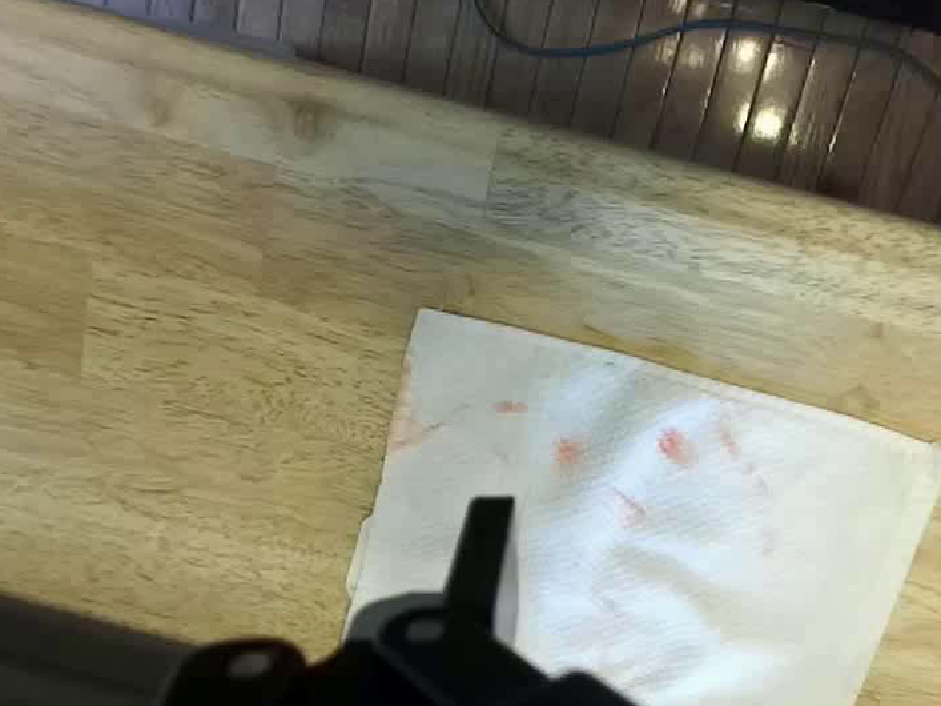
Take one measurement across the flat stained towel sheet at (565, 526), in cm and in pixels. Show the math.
True span: about 27.6 cm
Edge pixels: (380, 475), (890, 616)
Apparent span = sqrt((890 - 380)^2 + (616 - 475)^2) = 529 px
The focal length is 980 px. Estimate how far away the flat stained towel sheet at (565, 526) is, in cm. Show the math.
Distance from the camera = focal length * true span / apparent span = 980 * 27.6 / 529 = 51.1 cm
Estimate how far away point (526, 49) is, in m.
1.305
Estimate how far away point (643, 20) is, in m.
1.290
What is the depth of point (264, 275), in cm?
46.9
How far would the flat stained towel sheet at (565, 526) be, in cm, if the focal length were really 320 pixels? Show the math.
Distance from the camera = focal length * true span / apparent span = 320 * 27.6 / 529 = 16.7 cm
